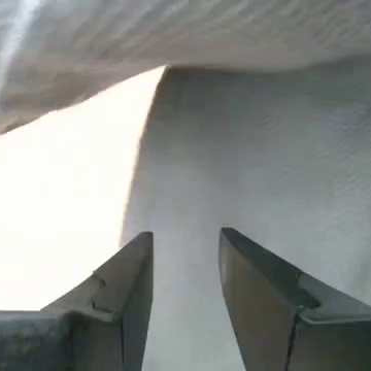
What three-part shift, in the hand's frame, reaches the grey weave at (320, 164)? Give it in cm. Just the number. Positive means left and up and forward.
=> -6.8, 1.2, 5.9
